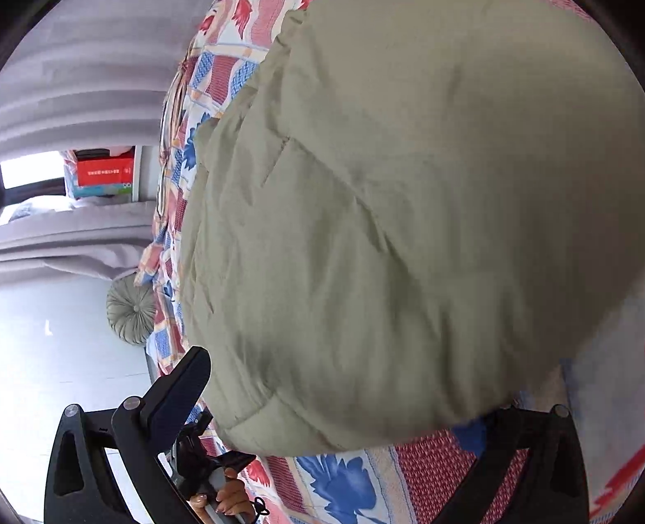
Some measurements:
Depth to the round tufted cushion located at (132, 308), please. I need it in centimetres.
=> About 97.1 centimetres.
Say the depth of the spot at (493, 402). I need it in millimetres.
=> About 61 millimetres.
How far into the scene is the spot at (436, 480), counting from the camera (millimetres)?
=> About 98 millimetres.
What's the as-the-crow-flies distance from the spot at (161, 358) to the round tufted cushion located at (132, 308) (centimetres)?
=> About 43.2 centimetres.
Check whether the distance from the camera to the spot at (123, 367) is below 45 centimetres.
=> No.
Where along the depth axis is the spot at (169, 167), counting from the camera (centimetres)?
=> About 63.4 centimetres.
